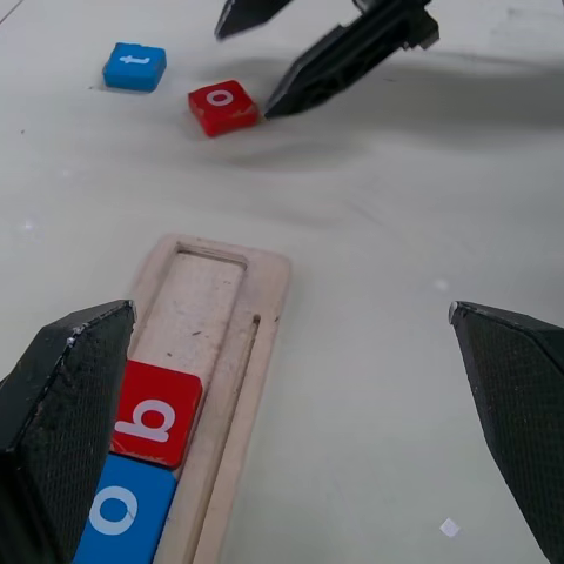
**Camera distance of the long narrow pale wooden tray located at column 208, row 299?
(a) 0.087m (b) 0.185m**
b

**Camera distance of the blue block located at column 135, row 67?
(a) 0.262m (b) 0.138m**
a

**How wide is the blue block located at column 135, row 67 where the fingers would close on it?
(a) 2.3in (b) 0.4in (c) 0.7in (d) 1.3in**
d

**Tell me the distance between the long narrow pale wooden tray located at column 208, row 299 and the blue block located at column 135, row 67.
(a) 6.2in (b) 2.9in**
a

